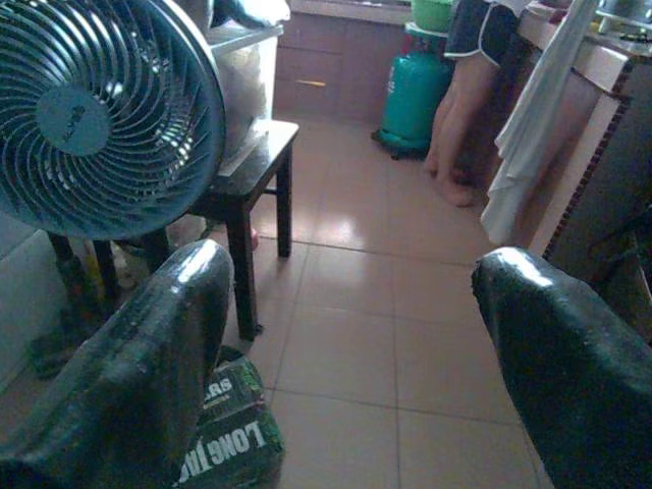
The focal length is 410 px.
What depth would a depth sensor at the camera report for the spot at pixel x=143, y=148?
Roughly 38.2 cm.
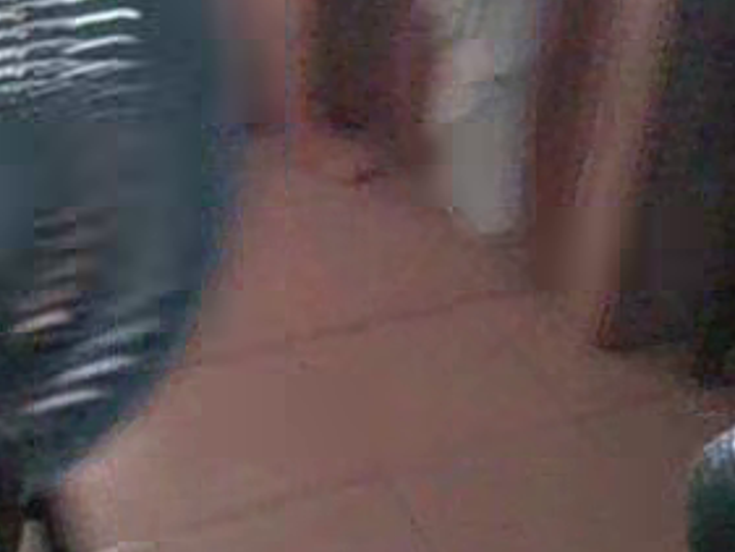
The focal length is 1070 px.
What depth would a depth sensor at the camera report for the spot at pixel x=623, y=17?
Roughly 118.7 cm.
